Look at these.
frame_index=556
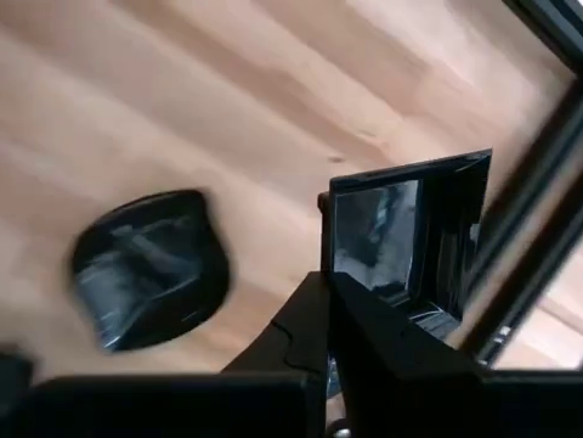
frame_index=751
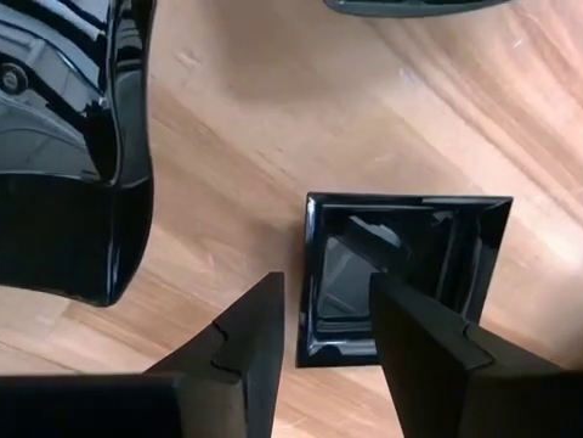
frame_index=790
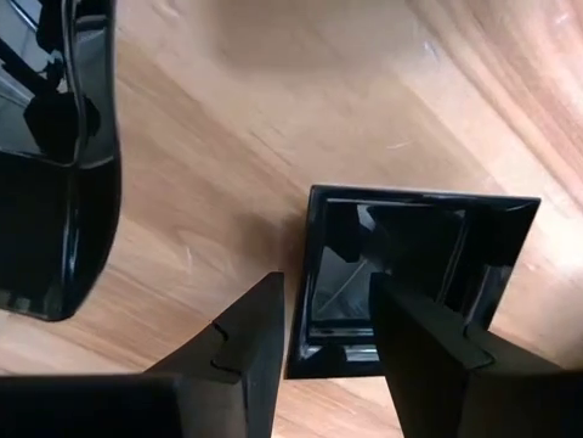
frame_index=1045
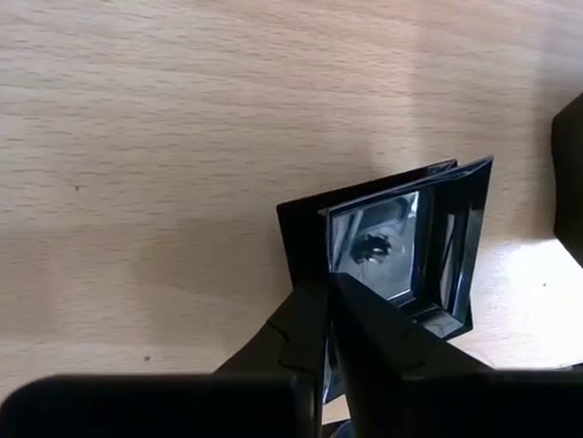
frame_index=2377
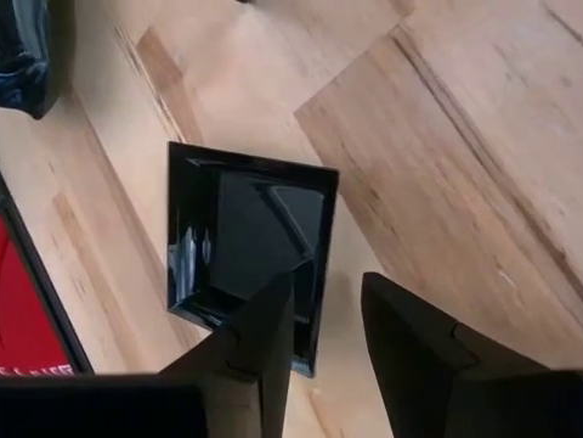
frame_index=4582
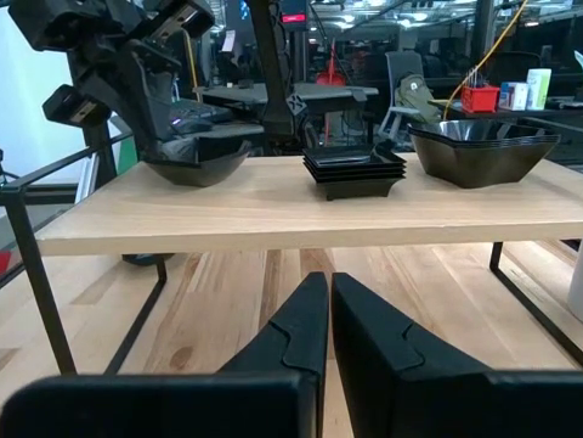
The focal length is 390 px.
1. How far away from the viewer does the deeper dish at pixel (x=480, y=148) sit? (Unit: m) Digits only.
0.276
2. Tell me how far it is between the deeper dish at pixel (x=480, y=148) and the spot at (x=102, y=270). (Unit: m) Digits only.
0.468
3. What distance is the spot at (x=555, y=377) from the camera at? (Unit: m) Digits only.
0.034
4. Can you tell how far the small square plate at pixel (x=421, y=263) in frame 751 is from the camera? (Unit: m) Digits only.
0.138
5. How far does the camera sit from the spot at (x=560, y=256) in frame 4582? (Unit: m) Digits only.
0.496
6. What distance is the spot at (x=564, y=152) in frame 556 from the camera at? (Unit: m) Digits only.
0.276
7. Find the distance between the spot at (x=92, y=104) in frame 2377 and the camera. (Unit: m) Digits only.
0.172
